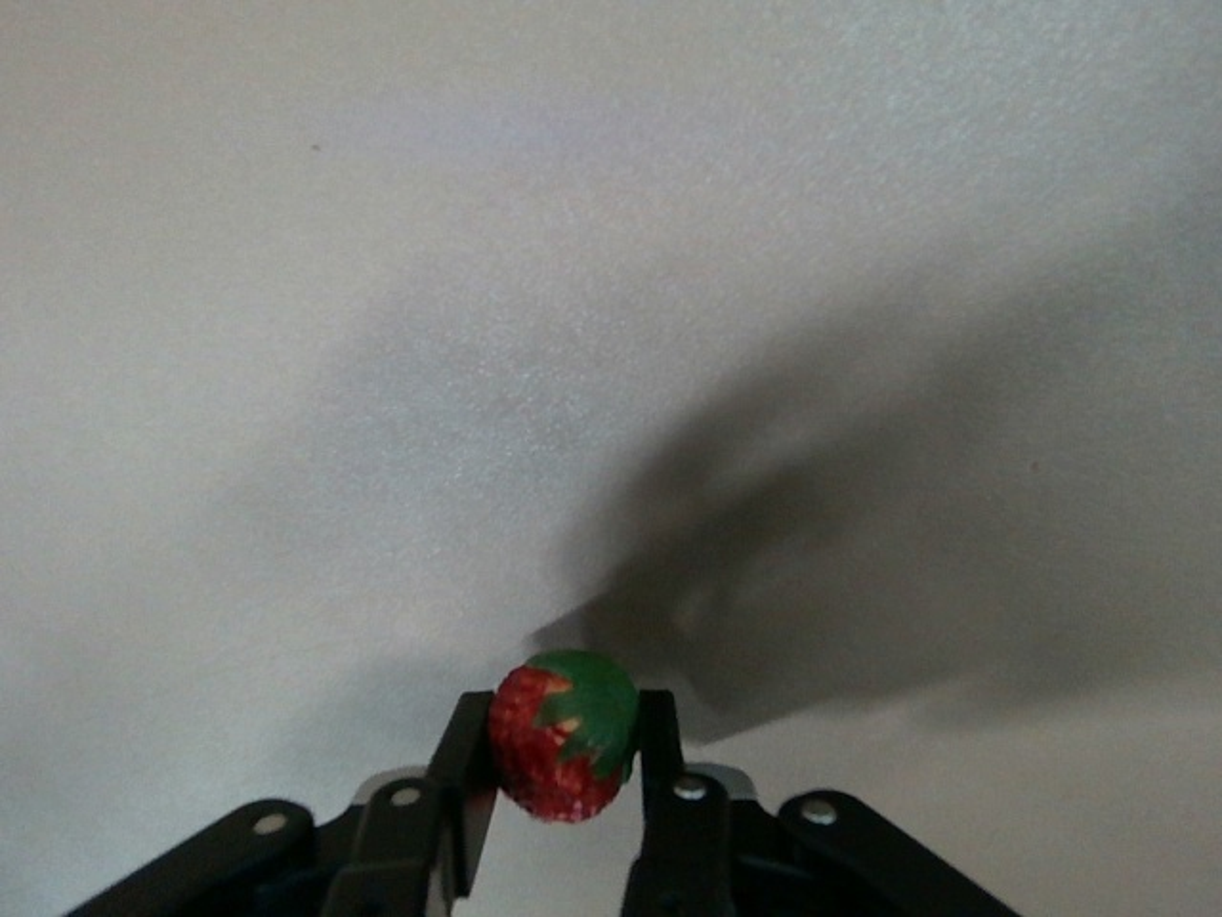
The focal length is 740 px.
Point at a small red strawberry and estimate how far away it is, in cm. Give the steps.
Location: (562, 715)
Opposite edges: (563, 650), (563, 820)
Apparent span = 820 - 650 = 170 px
Actual span ≈ 3.1 cm
Distance from the camera = focal length × actual span / apparent span = 740 × 3.1 / 170 = 13.5 cm
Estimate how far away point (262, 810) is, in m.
0.11
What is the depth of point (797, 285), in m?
0.12
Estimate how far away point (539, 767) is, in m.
0.14
